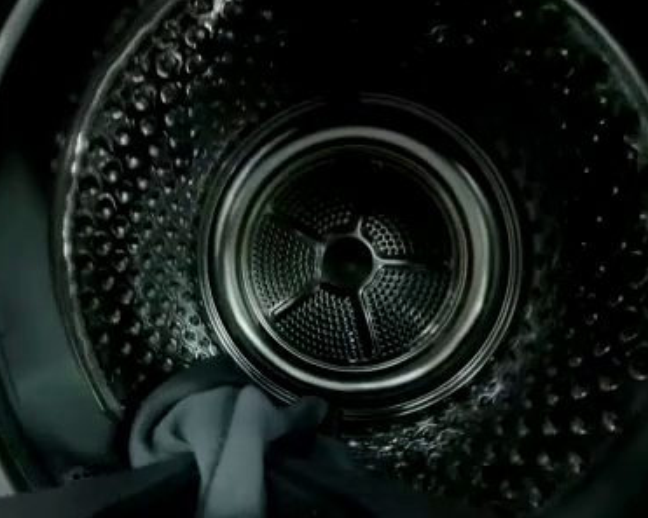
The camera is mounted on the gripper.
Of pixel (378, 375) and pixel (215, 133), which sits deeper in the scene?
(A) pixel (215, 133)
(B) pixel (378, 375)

(B)

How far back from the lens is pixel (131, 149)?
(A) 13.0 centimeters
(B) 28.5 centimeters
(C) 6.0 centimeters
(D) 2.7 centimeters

(B)

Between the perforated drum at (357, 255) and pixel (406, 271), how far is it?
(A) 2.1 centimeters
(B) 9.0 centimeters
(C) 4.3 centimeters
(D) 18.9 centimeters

(B)

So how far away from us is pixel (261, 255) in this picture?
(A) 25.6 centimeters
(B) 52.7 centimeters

(B)

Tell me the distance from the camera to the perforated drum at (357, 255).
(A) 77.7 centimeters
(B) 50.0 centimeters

(B)

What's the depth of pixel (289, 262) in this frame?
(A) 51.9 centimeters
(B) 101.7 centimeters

(A)

